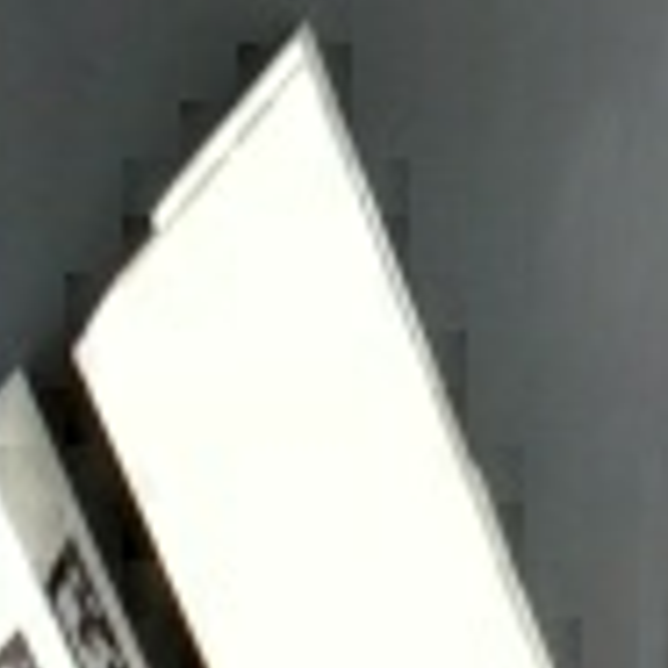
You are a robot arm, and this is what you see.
Prompt: is the camera less than 45 cm away from the surface at (75, 82)
[1] No
[2] Yes
Response: 2

Prompt: Estimate depth: the surface at (420, 254).
[1] 15.7 cm
[2] 22.3 cm
Response: 2

Prompt: Who's farther from the camera here, the surface at (61, 75) or the surface at (269, 456)?
[1] the surface at (61, 75)
[2] the surface at (269, 456)
Response: 1

Prompt: I'd like to know the distance between the surface at (89, 484) and the surface at (61, 592).
[1] 5.1 cm
[2] 2.9 cm
Response: 2

Prompt: Quick one: depth of the surface at (61, 592)?
[1] 12.4 cm
[2] 19.9 cm
Response: 2

Prompt: What distance is the surface at (642, 104) from the camera at?
[1] 22.2 cm
[2] 10.9 cm
[3] 45.0 cm
[4] 5.4 cm
Response: 1

Prompt: What depth would a depth sensor at the camera report for the surface at (89, 484)?
[1] 13.8 cm
[2] 37.1 cm
[3] 8.4 cm
[4] 22.6 cm
Response: 4

